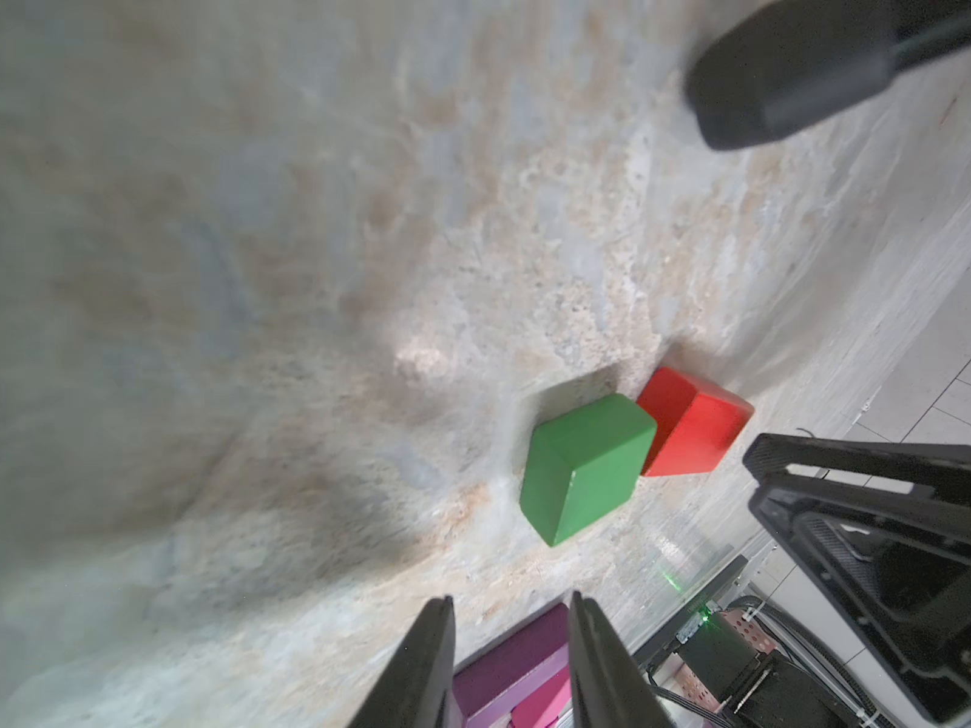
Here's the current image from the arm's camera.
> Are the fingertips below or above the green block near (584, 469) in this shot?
In the shot, the fingertips are below the green block near (584, 469).
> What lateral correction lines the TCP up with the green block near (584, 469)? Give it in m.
0.015 metres right or so.
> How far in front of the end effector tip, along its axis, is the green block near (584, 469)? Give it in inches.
Roughly 0.4 inches.
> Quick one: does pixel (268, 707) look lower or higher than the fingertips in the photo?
Pixel (268, 707) is lower in the photo.
